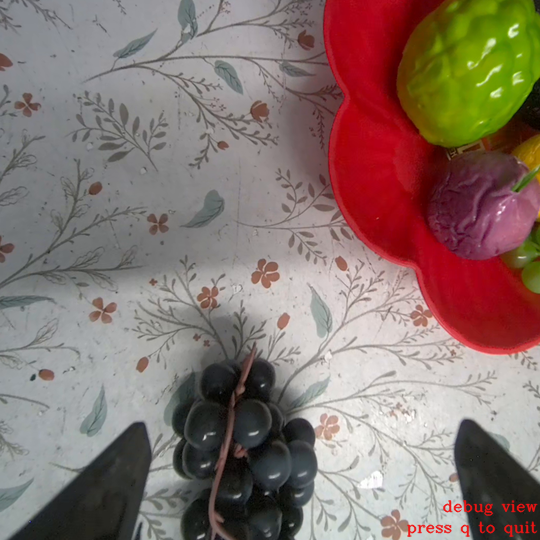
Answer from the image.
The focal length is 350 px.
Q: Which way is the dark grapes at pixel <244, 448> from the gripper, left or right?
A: Left.
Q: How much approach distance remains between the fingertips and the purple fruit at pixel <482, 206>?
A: Around 10.6 cm.
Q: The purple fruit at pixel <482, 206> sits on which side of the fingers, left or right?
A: Right.
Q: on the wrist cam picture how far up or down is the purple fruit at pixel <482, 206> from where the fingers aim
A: Up 2.3 cm.
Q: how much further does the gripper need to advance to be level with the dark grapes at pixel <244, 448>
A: Around 3.7 cm.
